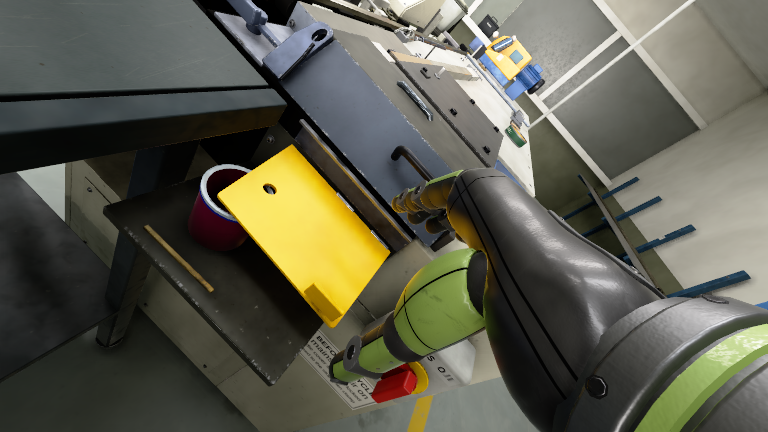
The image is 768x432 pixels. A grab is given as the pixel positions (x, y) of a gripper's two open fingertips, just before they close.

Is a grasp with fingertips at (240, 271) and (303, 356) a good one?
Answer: No

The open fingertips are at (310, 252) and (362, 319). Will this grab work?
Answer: No

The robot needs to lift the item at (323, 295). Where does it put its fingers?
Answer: [[305, 324], [331, 285]]

